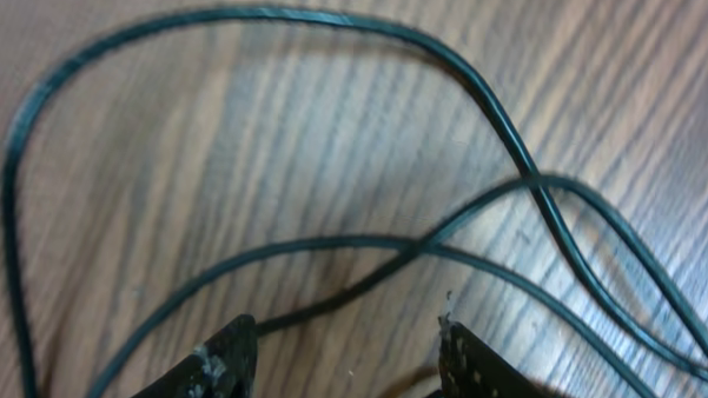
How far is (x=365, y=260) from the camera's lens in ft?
0.46

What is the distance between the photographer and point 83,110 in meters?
0.15

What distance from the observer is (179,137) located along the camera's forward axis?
0.14 m

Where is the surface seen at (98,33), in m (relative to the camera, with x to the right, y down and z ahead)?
(-0.098, -0.064, 0.146)

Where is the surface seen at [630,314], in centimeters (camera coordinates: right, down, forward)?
(9.8, 4.1, 13.3)

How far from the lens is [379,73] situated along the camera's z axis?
13.9cm

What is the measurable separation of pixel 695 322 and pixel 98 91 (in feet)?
0.76

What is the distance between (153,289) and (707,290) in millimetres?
200

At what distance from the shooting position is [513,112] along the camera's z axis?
13.5cm

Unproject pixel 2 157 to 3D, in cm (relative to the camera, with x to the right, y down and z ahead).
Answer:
(-13.8, -1.6, 14.9)

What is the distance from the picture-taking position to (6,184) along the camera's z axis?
0.15 m

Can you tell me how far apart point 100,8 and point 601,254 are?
207mm

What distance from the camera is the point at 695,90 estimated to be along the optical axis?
5.15 inches

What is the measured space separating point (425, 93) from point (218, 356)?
0.11 metres

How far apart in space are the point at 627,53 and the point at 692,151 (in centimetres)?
4.1

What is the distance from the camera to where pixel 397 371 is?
0.14 meters

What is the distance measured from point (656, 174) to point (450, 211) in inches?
2.85

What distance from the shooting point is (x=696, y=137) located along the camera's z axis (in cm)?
13.1
